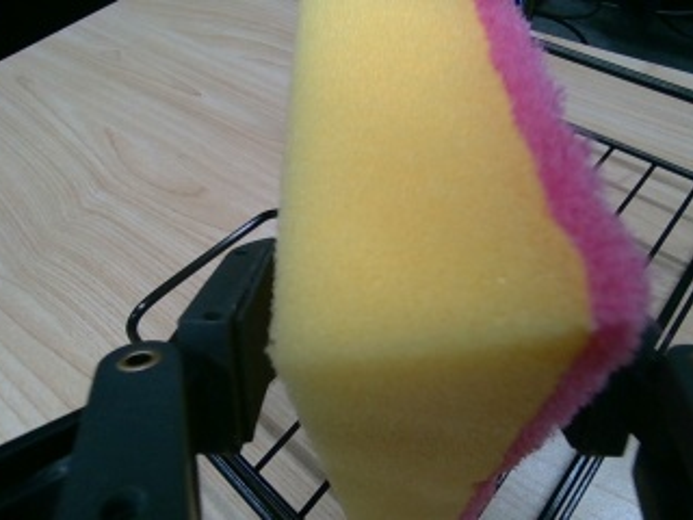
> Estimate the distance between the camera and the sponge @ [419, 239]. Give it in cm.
3.9
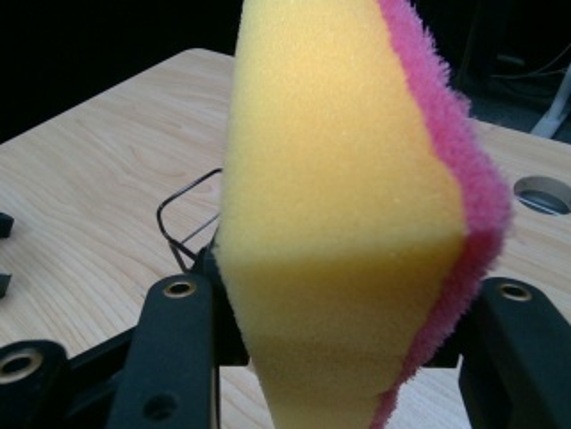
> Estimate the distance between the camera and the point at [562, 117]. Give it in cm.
142.3
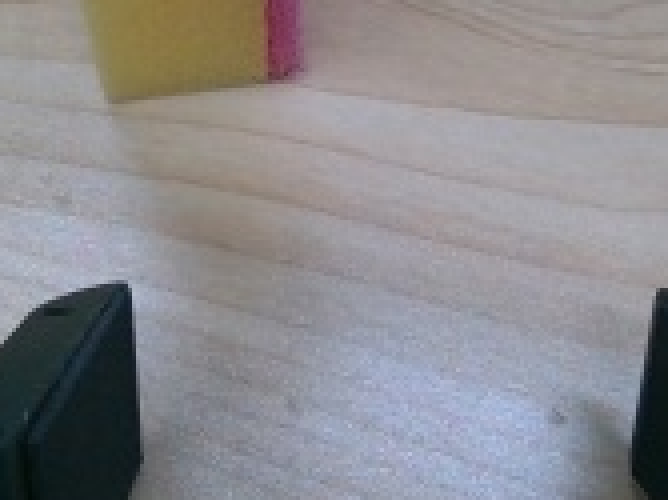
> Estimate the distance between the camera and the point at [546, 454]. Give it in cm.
10.8
